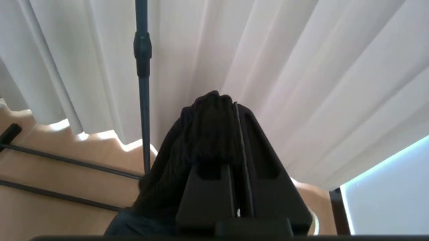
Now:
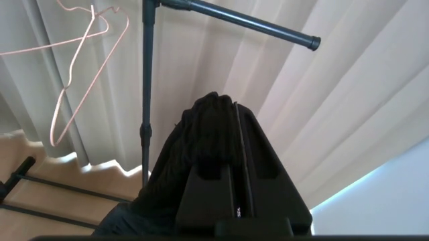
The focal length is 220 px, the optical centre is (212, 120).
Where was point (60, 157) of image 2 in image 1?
[52, 124]
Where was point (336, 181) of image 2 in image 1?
[383, 146]
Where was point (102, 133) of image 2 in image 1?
[96, 91]
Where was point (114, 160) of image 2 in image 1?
[112, 130]
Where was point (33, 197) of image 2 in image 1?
[18, 168]
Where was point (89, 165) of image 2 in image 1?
[84, 133]
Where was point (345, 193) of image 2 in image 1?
[392, 163]
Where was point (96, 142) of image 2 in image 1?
[89, 103]
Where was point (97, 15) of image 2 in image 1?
out of view
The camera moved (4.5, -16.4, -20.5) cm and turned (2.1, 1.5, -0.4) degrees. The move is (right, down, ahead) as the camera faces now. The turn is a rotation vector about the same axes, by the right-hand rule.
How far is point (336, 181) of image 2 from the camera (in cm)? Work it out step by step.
Match in image 1: (383, 146)
Lens distortion: small
With the camera's turn undone = (383, 146) rotated by (-2.1, -1.5, 0.4) degrees = (375, 155)
Shift in x = 375 - 336 = 39 px
Pixels from centre = 375 - 212 = 163 px
Depth = (focal length * move right - pixels from centre * move ahead) / shift = (220 * 4.5 - 163 * (-20.5)) / 39 = (990 - (-3341.5)) / 39 = 4331.5 / 39 = 111.1 cm
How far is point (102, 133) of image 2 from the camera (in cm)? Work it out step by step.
Match in image 1: (96, 91)
Lens distortion: small
With the camera's turn undone = (96, 91) rotated by (-2.1, -1.5, 0.4) degrees = (89, 98)
Shift in y = 98 - 133 = -35 px
Pixels from centre = 98 - 120 = -22 px
Depth = (focal length * move down - pixels from centre * move ahead) / shift = (220 * (-16.4) - (-22) * (-20.5)) / (-35) = (-3608 - 451) / (-35) = -4059 / (-35) = 116.0 cm
